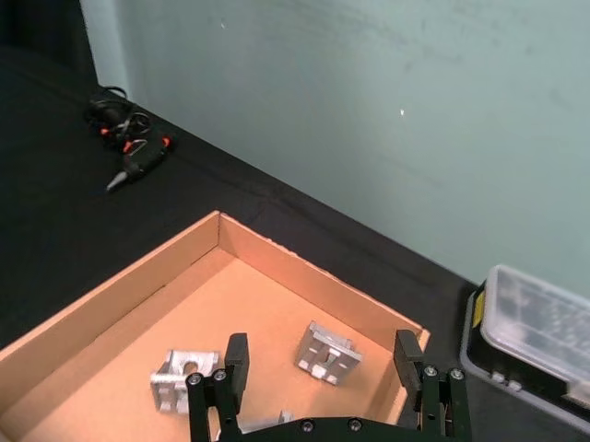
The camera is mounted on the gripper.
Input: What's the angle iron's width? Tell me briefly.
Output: The span of the angle iron from edge to edge is 1.6 in.
